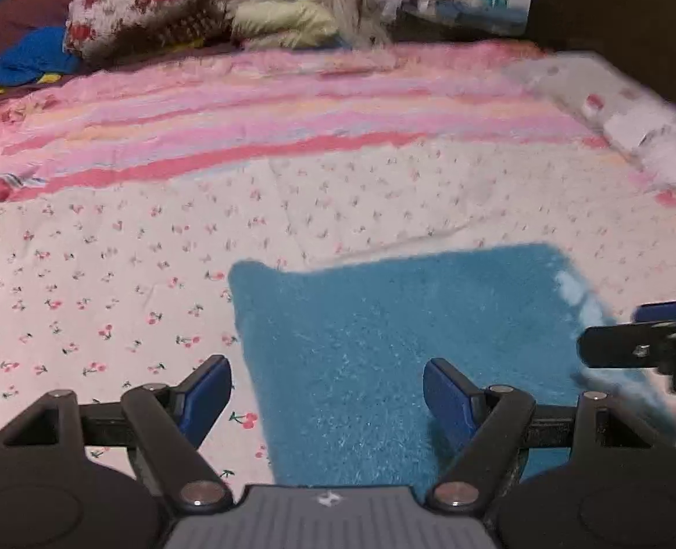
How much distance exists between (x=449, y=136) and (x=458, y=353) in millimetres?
474

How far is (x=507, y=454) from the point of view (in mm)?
72

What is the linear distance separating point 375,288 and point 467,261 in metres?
0.07

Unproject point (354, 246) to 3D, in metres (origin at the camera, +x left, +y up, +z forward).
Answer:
(-0.016, 0.026, 0.406)

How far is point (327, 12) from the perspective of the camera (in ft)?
4.60

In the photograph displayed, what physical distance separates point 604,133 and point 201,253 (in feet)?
2.50

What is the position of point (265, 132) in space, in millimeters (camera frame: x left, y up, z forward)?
(104, 204, 594)

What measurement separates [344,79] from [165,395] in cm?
81.0

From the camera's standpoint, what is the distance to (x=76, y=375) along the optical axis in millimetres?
274

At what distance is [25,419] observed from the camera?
0.07 m

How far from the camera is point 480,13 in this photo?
3.974ft

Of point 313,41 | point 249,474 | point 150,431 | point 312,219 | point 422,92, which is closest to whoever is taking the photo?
point 150,431

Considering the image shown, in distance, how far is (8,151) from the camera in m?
0.59

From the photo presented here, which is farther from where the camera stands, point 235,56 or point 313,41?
point 313,41

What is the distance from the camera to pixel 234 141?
570mm

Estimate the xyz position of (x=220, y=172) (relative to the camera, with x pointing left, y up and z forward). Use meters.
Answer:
(0.144, 0.125, 0.506)

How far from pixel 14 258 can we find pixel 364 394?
0.40 m

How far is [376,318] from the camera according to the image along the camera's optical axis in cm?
24.3

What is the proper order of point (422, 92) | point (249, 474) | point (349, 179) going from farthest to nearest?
point (422, 92), point (349, 179), point (249, 474)

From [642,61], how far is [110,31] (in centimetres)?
166.8

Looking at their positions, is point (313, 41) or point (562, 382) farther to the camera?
point (313, 41)

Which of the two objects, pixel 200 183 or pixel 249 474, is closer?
pixel 249 474

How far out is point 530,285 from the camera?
25.3 cm
